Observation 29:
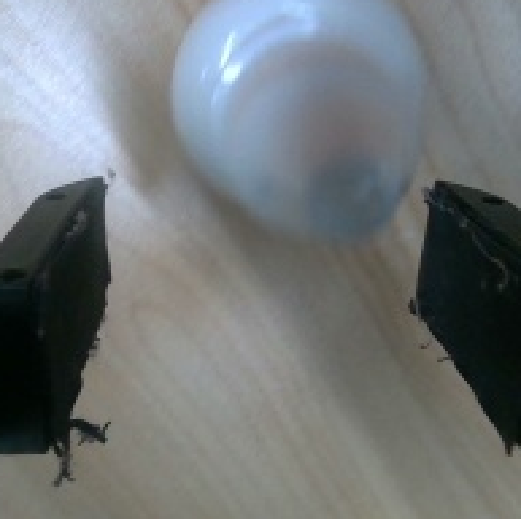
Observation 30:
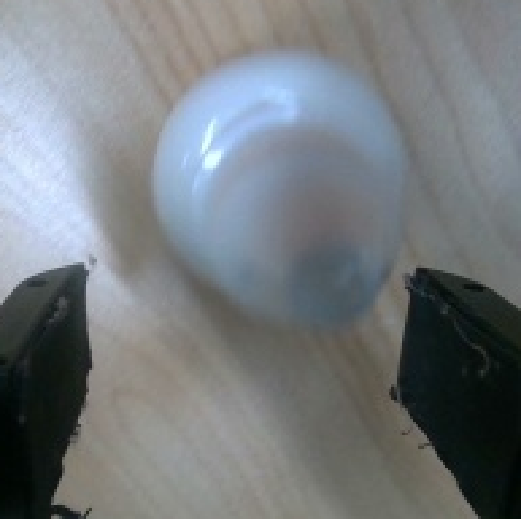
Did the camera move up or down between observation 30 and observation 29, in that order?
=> down
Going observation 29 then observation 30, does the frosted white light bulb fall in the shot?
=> yes
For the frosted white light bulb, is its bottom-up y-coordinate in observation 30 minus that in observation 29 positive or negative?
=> negative
